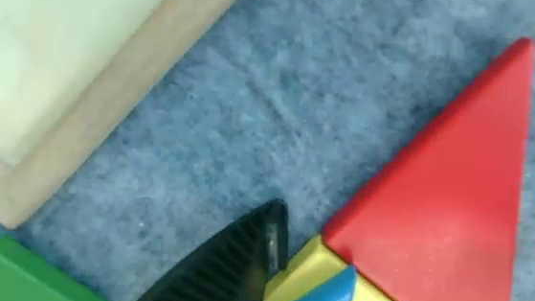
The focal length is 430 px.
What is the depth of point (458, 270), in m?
0.110
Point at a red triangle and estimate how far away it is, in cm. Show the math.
Position in the image: (428, 229)
Endpoints: (365, 186), (519, 202)
Apparent size = sqrt((519 - 365)**2 + (202 - 186)**2) = 155 px
Actual size ~ 3.7 cm
Depth = focal length * actual size / apparent size = 430 * 3.7 / 155 = 10.3 cm
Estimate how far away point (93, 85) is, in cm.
9.4
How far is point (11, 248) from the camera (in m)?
0.110
